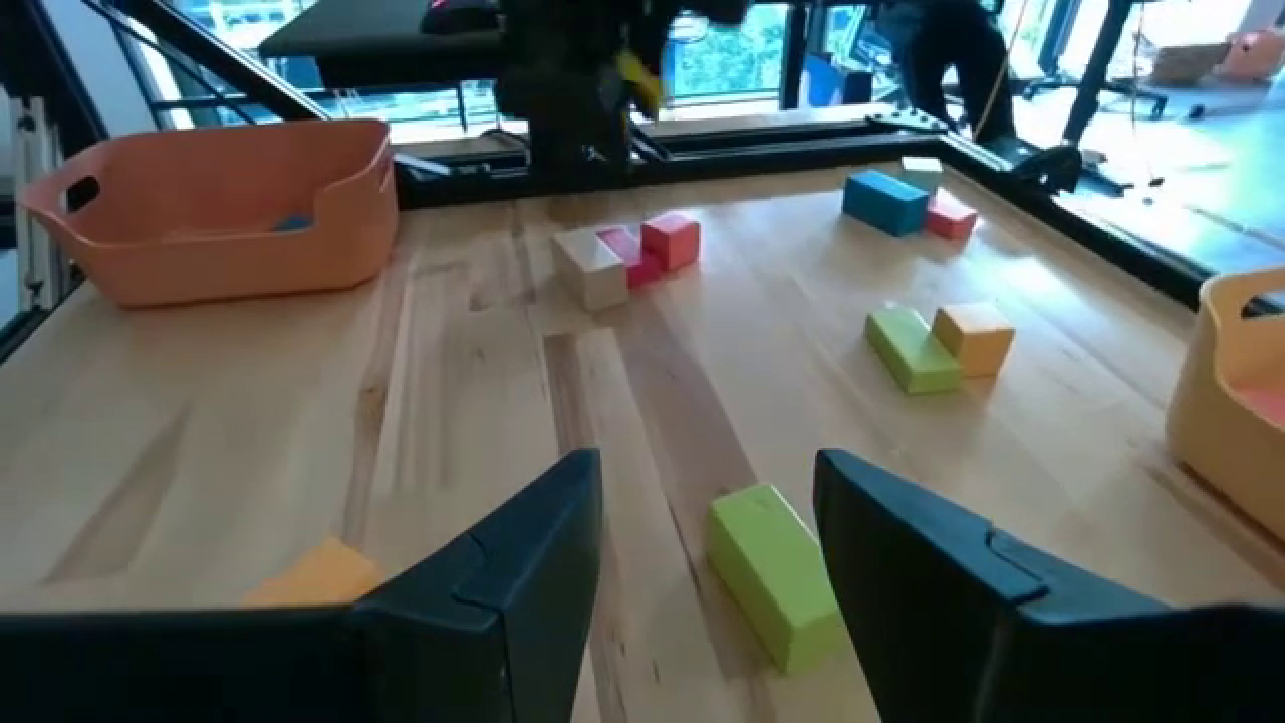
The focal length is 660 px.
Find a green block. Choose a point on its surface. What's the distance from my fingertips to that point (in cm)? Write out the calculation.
Where the fingertips would meet: pixel (718, 474), depth ≈ 10.9 cm
Green block: pixel (765, 551), depth ≈ 23.3 cm
Ahead = object depth - fingertip depth = 23.3 - 10.9 = 12.4 cm
Right of the fingertips ≈ 2.9 cm
Down from the fingertips ≈ 4.8 cm
Straight-line distance = sqrt(ahead^2 + right^2 + down^2) = sqrt(12.4^2 + 2.9^2 + 4.8^2) = 13.6 cm
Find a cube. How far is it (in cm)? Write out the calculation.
Pixel: (974, 332)
Edges: (952, 305), (1000, 367)
Apparent size = sqrt((1000 - 952)^2 + (367 - 305)^2) = 78 px
Physical size ≈ 4.3 cm
Distance = focal length * physical size / apparent size = 660 * 4.3 / 78 = 36.4 cm
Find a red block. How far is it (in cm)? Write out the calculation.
Pixel: (671, 231)
Edges: (671, 213), (671, 270)
Apparent size = 270 - 213 = 57 px
Physical size ≈ 3.9 cm
Distance = focal length * physical size / apparent size = 660 * 3.9 / 57 = 45.2 cm
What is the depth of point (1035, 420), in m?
0.332
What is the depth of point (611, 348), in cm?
38.6
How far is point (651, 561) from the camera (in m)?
0.266
